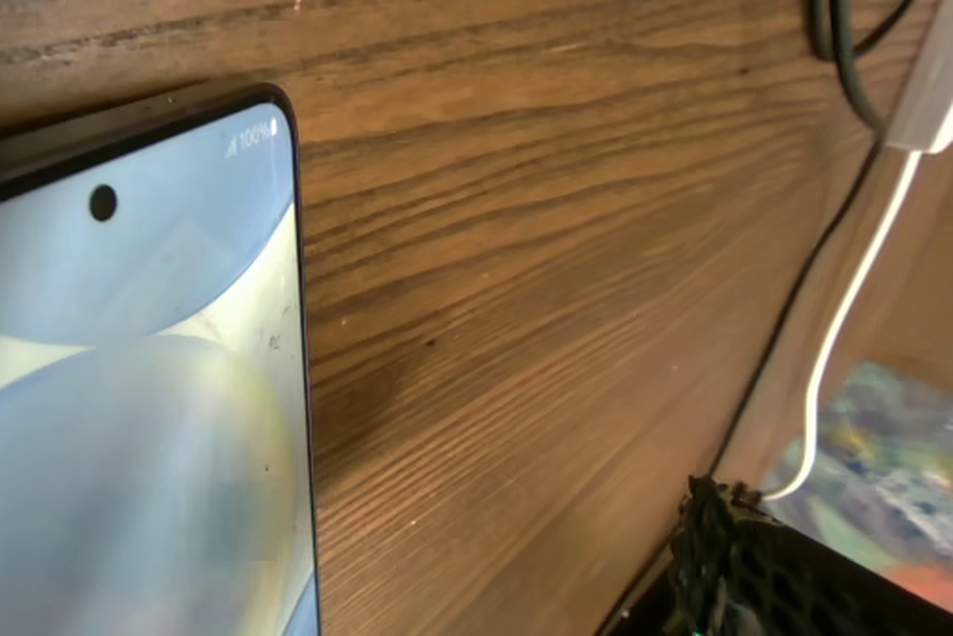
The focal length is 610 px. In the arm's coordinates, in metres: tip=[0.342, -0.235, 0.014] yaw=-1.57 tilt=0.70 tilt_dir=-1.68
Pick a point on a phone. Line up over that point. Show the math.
Phone: pixel (55, 469)
Where the gripper would land: (298, 424)
Error right in the image ≈ -0.039 m
Error up in the image ≈ 0.017 m, after correcting for the viewing angle (in raw pixels, the point is below the landing spot)
Image right, in the arm's axes = (cos(yaw), sin(yaw)) = (cos(-1.57), sin(-1.57)) = (0.001, -1.000)
Image up, in the arm's axes = (-sin(yaw), cos(yaw)) = (1.000, 0.001)
Move = error right × image right + error up × image up = -0.039 × (0.001, -1.000) + 0.017 × (1.000, 0.001) = (0.017, 0.039) m
Goal = tip + move = (0.342, -0.235) + (0.017, 0.039) = (0.359, -0.196) m
Distance to move = √(0.017² + 0.039²) = 0.043 m
Lined up already (within 0.02 m)? 0.043 ≥ 0.02, so no
